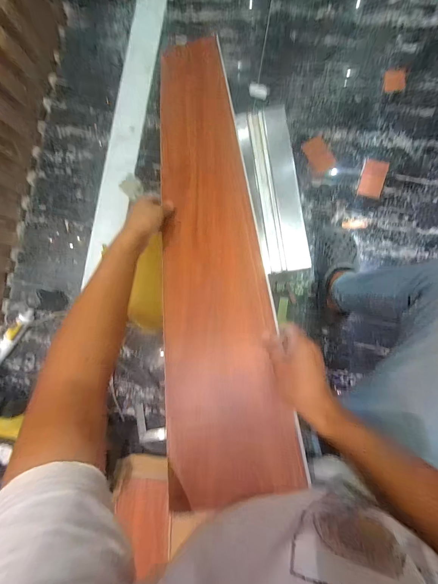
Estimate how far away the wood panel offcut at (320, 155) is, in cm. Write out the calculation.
Edge pixels: (309, 138), (326, 172)
Physical size ≈ 12.7 cm
Apparent size = √((326 − 309)² + (172 − 138)²) = 38 px
Focal length ≈ 260 px
Depth = focal length × physical size / apparent size = 260 × 12.7 / 38 = 86.9 cm
